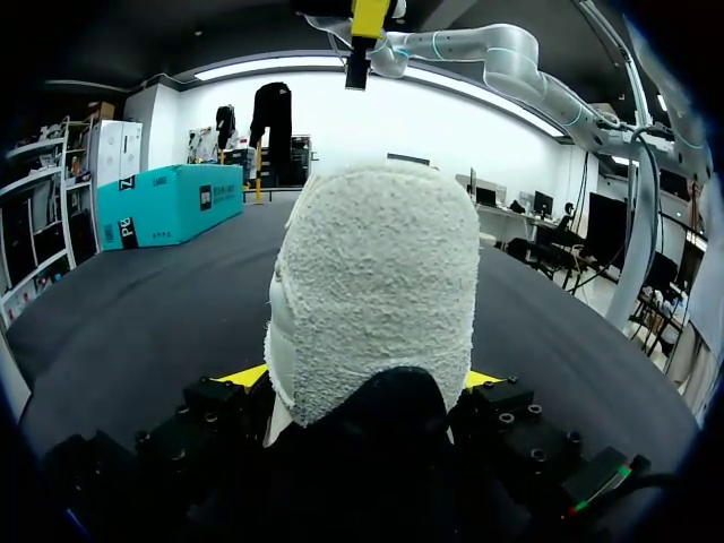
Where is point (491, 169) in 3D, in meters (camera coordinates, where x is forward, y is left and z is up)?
(3.125, -2.106, 1.735)

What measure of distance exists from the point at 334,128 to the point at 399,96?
3.463ft

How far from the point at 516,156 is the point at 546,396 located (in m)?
4.425

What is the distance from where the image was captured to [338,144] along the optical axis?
2.815m

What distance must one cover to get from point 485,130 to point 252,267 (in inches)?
159.19

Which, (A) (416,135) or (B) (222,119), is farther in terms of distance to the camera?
(A) (416,135)

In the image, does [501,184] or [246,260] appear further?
[501,184]

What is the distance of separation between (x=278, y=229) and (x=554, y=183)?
203.48 inches

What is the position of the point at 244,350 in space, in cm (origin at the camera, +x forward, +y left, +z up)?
(15.2, 8.2, -5.2)

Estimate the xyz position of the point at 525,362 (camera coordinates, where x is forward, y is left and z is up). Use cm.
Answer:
(15.1, -13.5, -6.9)

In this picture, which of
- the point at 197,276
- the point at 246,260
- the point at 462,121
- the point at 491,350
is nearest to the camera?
the point at 491,350

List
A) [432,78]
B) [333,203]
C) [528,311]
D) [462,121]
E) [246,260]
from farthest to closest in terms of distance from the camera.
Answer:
[462,121] > [432,78] > [246,260] > [528,311] > [333,203]

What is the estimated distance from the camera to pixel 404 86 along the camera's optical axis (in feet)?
8.328

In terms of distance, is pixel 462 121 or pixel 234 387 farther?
pixel 462 121

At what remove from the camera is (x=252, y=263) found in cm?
30.2

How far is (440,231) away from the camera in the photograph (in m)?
0.053

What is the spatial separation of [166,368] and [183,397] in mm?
33

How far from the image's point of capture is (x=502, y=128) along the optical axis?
2.837 meters

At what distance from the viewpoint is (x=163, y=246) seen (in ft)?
1.156

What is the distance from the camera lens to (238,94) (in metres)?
2.329

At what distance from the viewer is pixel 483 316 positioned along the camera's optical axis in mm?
217

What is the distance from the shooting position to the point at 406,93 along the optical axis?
8.482 feet

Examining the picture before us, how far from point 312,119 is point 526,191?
146.22 inches
